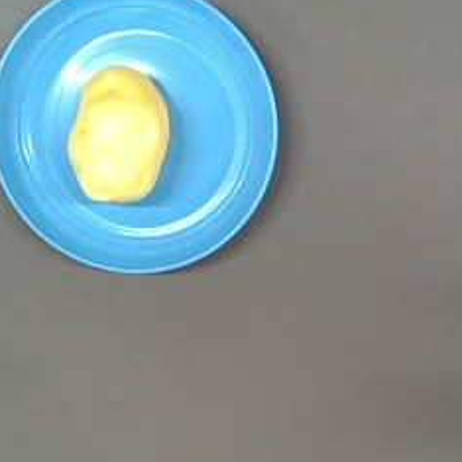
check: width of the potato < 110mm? yes
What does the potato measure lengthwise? 88mm
